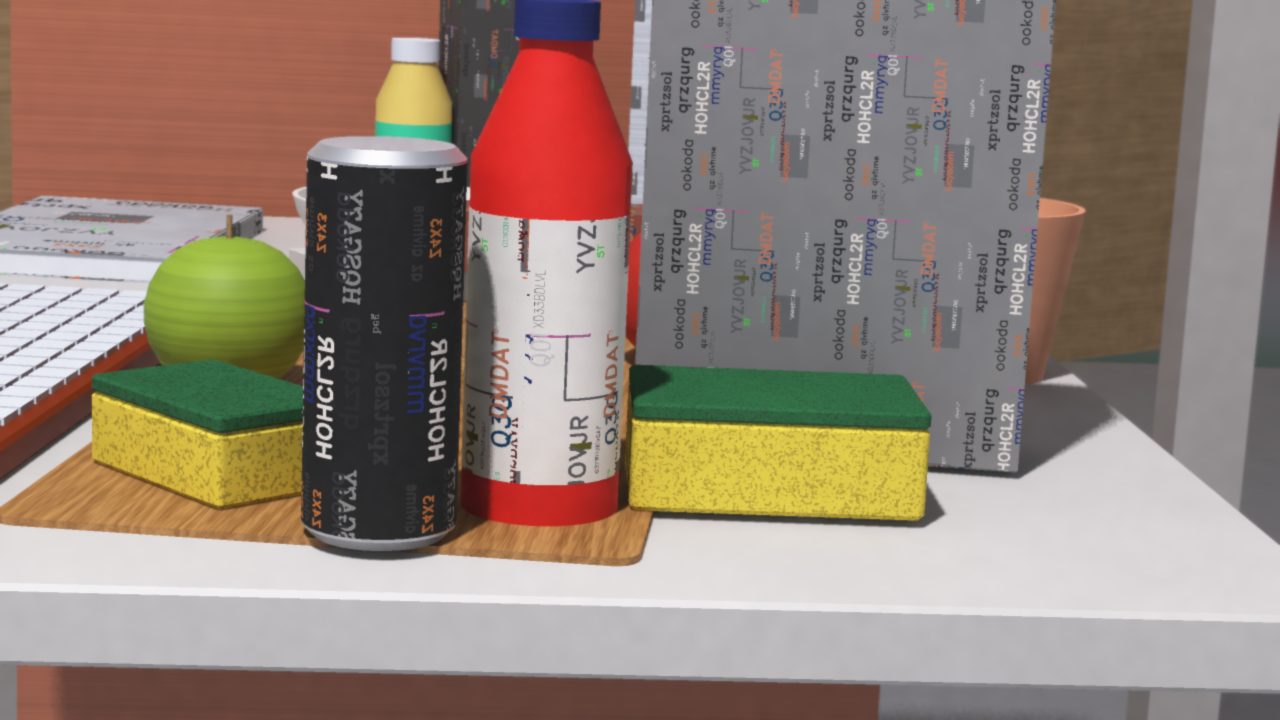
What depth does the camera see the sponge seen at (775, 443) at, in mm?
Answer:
815 millimeters
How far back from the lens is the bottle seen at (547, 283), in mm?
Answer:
777 millimeters
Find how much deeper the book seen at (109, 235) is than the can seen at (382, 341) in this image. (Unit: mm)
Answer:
579 millimeters
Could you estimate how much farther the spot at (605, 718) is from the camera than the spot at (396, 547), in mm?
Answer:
926 millimeters
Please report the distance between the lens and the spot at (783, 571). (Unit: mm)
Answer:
763 millimeters
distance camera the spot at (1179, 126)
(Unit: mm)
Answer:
5881 millimeters
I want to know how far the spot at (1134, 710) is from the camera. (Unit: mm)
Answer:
2377 millimeters
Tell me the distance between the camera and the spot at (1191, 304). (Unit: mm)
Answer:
2244 millimeters
